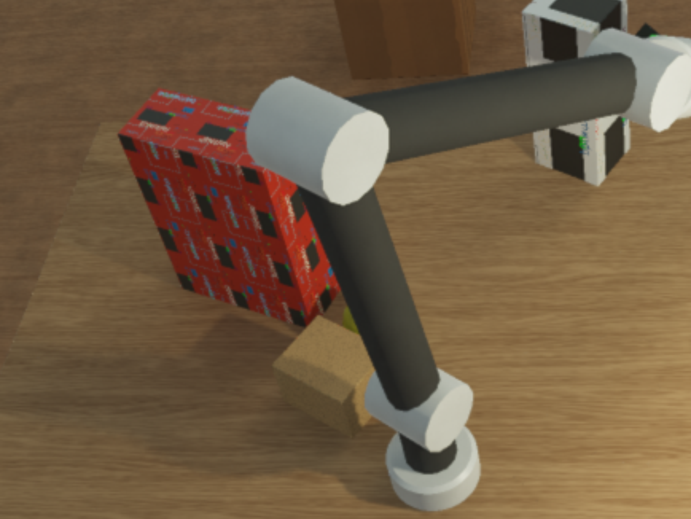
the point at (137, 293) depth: 129.7 cm
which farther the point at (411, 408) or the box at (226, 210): the box at (226, 210)
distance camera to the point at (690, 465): 103.7 cm
